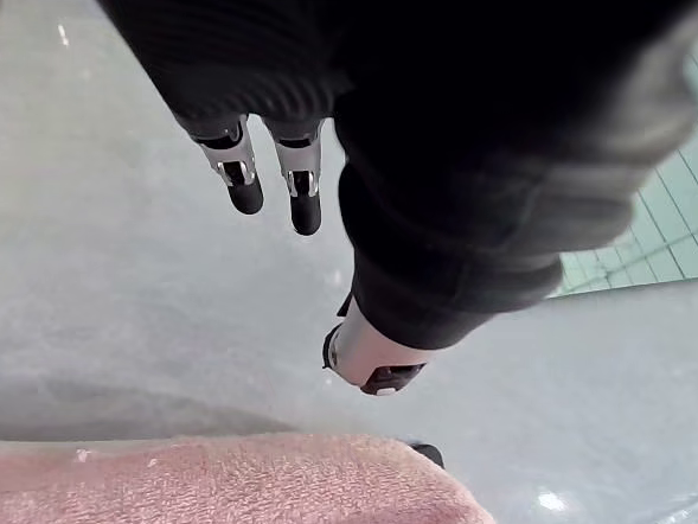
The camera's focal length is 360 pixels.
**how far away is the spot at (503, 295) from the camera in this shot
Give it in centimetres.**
6.7 cm

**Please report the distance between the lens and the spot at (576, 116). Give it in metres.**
0.045 m

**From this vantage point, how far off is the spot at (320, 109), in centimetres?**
7.6 cm

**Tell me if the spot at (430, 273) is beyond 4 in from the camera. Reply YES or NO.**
NO

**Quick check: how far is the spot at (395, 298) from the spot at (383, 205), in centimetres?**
2.2 cm

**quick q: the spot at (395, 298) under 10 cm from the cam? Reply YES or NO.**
YES

